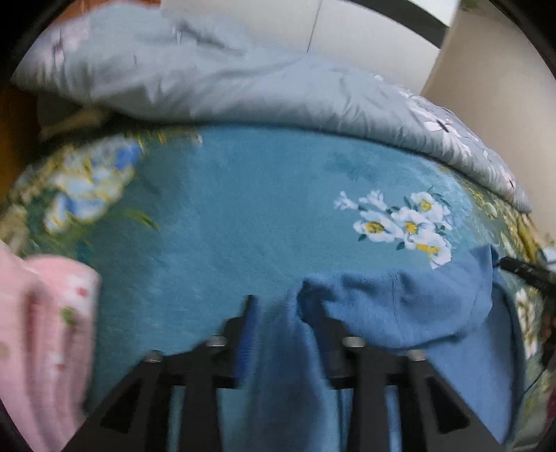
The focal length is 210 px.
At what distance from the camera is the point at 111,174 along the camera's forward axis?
0.21 meters

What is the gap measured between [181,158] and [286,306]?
0.740 ft

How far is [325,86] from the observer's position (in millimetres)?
338

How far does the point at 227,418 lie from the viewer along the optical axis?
0.11 meters

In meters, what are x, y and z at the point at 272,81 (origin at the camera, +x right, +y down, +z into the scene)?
(-0.016, -0.289, 0.301)

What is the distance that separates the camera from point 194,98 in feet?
0.83

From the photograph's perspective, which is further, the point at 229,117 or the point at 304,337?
the point at 229,117

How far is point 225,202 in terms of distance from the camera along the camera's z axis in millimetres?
213

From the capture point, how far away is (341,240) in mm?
214

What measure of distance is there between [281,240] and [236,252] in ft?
0.14

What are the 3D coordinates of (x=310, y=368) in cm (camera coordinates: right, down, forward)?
(2.1, 9.1, 13.5)

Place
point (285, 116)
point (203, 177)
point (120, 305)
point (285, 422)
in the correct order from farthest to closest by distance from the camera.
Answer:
point (285, 116)
point (203, 177)
point (120, 305)
point (285, 422)

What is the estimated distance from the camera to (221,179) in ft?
0.76

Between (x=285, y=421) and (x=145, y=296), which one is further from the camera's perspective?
(x=145, y=296)

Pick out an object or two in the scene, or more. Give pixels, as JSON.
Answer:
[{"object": "blue fleece garment", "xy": [400, 313]}, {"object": "pink flowered garment", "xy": [45, 334]}]

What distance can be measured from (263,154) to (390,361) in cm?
27.0

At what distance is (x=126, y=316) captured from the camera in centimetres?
13.3

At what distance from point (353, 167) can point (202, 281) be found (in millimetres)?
258
